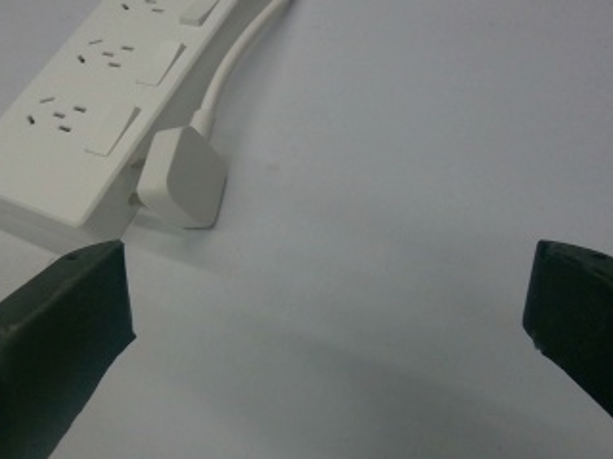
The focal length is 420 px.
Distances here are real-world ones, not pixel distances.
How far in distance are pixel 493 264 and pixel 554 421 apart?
55 mm

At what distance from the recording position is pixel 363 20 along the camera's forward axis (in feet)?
0.778

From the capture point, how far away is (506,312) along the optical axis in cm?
15.4

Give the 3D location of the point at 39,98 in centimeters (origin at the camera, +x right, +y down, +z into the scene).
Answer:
(-13.9, -6.8, 20.9)

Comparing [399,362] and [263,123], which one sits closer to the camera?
[399,362]

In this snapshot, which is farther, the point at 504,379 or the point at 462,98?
the point at 462,98

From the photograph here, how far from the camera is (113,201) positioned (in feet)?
0.591

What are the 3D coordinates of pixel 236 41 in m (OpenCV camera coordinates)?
(-0.040, -0.106, 0.232)

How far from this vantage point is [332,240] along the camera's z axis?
0.579 ft

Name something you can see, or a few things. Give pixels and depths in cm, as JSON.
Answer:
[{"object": "power strip", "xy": [89, 94], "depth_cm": 20.4}]

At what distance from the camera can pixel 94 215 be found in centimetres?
17.3

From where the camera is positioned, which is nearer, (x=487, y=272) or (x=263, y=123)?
(x=487, y=272)

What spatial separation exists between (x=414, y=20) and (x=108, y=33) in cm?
17.0

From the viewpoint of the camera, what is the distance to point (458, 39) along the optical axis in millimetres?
220

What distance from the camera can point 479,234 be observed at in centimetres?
16.9

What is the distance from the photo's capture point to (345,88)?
0.215 metres

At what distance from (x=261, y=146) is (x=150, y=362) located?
0.111 m
